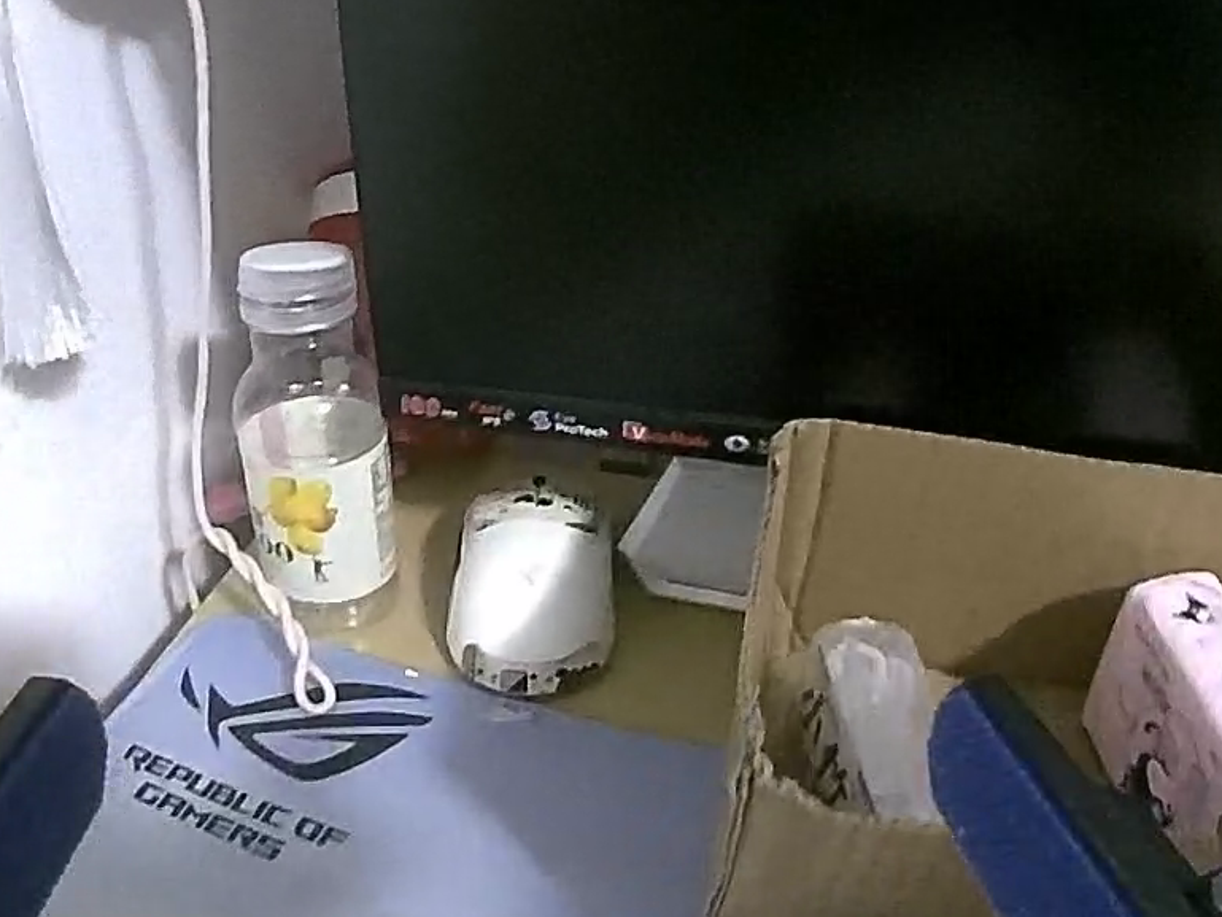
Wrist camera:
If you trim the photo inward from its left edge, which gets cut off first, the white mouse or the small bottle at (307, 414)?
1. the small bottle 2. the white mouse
1.
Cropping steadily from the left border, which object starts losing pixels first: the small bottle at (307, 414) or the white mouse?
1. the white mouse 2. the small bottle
2.
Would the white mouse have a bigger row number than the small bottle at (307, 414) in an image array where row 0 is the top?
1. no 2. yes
2.
